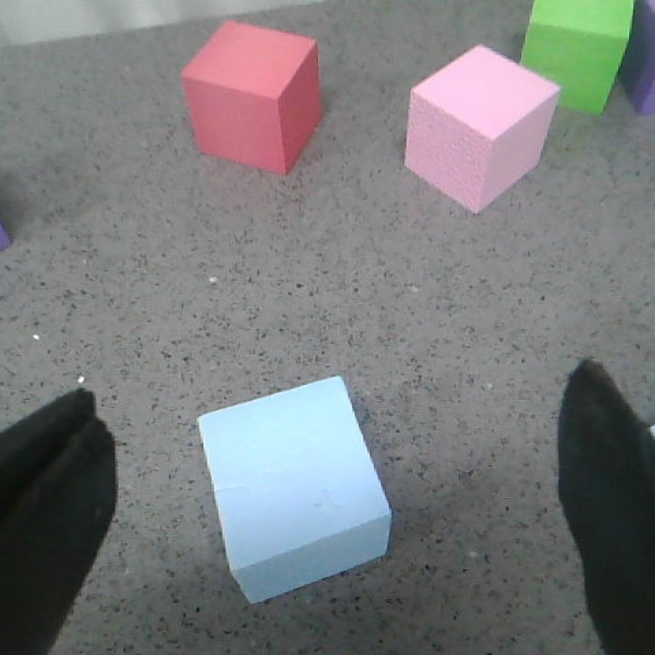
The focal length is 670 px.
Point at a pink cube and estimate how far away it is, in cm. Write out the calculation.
Pixel: (481, 115)
Endpoints: (440, 190), (509, 61)
Apparent size = sqrt((509 - 440)**2 + (190 - 61)**2) = 146 px
Physical size ~ 8.3 cm
Distance = focal length * physical size / apparent size = 670 * 8.3 / 146 = 38.1 cm
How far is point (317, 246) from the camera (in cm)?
38.9
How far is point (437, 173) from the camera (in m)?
0.407
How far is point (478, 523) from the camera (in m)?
0.298
